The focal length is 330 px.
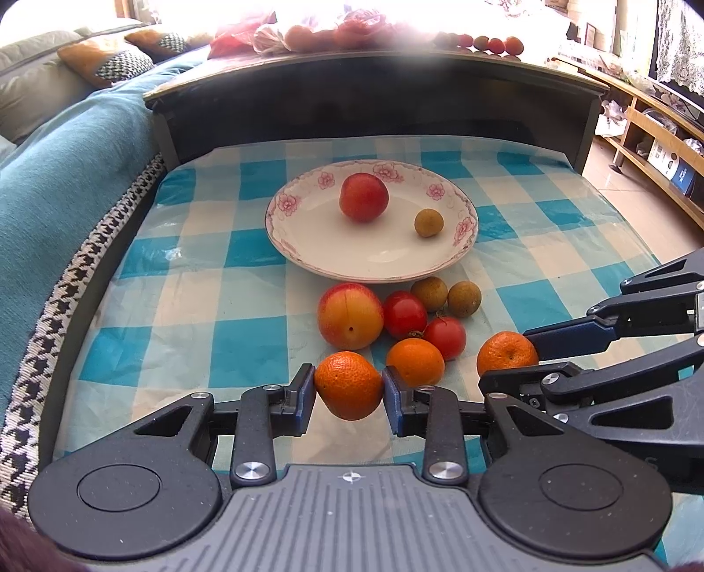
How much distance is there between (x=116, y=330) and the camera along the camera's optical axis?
22.6 centimetres

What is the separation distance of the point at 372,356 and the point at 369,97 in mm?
303

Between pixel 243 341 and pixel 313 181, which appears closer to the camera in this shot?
pixel 243 341

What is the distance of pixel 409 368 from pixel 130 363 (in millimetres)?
204

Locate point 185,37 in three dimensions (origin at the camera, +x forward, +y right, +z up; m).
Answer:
(1.155, -0.872, 1.367)

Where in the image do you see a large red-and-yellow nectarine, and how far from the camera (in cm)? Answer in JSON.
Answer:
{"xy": [350, 316], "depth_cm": 20.2}

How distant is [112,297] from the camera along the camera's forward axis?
0.247 meters

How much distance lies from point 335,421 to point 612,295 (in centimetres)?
27.0

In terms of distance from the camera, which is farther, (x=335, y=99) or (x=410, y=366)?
(x=335, y=99)

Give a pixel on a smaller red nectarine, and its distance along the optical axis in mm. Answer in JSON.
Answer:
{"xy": [363, 197], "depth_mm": 286}

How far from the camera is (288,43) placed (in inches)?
11.49

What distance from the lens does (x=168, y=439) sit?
6.5cm

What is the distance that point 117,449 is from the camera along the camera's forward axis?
0.055m

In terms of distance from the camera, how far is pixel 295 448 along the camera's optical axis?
17.8 cm

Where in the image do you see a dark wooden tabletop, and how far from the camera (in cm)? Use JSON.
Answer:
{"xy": [378, 78], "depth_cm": 32.1}

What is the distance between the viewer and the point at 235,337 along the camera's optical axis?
0.232 meters

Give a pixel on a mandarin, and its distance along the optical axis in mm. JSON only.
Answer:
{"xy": [348, 384], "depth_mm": 135}

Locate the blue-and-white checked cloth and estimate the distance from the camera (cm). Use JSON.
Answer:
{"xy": [246, 246], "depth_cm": 29.9}

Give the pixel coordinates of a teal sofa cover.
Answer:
(70, 167)

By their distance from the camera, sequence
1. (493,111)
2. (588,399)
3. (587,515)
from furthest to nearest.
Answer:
1. (493,111)
2. (588,399)
3. (587,515)

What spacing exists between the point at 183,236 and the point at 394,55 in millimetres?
302

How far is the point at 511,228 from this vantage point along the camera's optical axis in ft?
1.001

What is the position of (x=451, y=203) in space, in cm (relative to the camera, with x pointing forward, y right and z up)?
(30.0, 9.8, 9.1)
